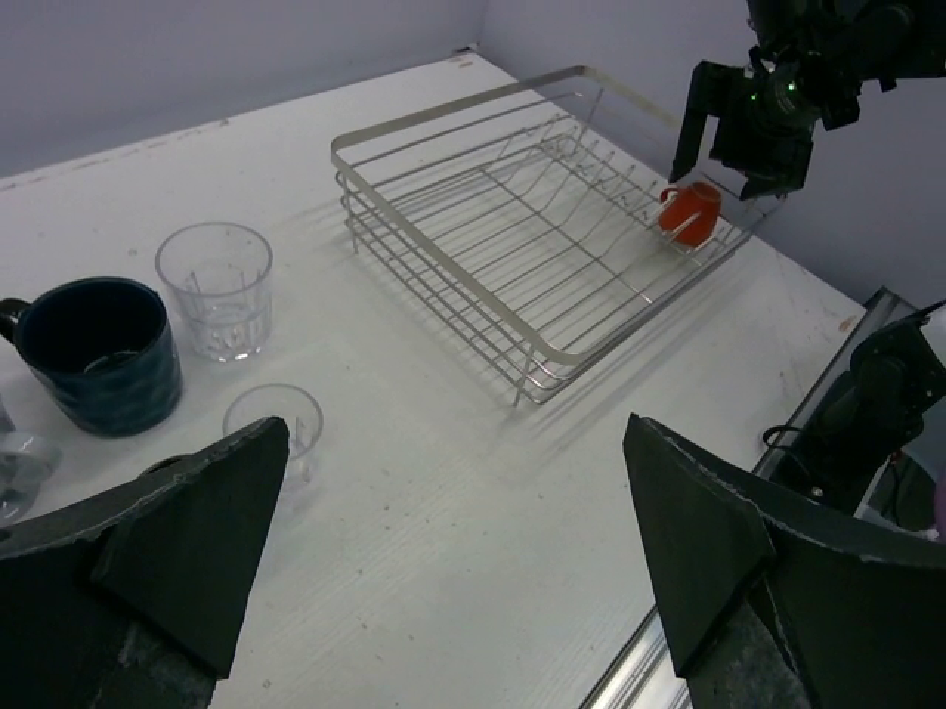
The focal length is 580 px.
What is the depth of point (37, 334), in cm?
38.3
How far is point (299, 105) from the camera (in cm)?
73.4
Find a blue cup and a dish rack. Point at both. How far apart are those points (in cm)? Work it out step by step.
Blue cup: at (93, 338), depth ~ 43.1 cm
Dish rack: at (494, 198), depth ~ 69.7 cm
Difference across the image ~ 35.7 cm
Depth difference = 69.7 - 43.1 = 26.6 cm
Distance = sqrt(difference across the image**2 + depth difference**2) = sqrt(35.7**2 + 26.6**2) = 44.5 cm
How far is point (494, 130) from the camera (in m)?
0.79
